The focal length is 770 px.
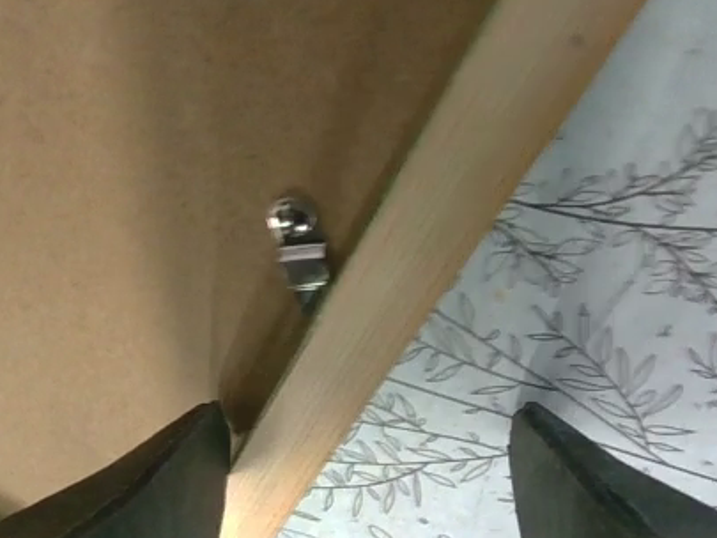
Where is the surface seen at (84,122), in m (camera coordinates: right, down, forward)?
(-0.045, -0.024, 0.129)

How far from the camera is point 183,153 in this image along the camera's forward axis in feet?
0.420

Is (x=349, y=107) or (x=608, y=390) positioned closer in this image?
(x=349, y=107)

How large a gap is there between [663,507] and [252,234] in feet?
0.256

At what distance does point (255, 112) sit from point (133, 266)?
0.130ft

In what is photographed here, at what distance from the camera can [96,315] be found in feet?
0.486

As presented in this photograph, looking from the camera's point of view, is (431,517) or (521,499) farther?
(431,517)

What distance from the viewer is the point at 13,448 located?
0.565 feet

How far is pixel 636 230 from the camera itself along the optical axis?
0.412 feet

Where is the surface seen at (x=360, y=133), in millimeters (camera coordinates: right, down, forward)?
(0, -21, 120)

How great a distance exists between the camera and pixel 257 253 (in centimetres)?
13.4

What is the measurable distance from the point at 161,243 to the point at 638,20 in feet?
0.279

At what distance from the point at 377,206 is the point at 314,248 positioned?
1.5cm

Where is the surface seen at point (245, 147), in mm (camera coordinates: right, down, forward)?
(-18, -19, 125)

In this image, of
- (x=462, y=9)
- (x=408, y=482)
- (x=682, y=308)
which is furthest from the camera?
(x=408, y=482)

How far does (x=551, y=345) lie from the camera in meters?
0.140

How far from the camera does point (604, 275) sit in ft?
0.429

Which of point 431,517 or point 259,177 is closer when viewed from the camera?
point 259,177

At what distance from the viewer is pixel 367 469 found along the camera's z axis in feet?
0.542

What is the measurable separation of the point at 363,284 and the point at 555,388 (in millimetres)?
46

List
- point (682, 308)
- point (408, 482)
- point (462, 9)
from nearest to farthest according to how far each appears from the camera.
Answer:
1. point (462, 9)
2. point (682, 308)
3. point (408, 482)

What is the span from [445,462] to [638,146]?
77mm

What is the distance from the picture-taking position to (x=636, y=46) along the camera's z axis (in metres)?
0.113
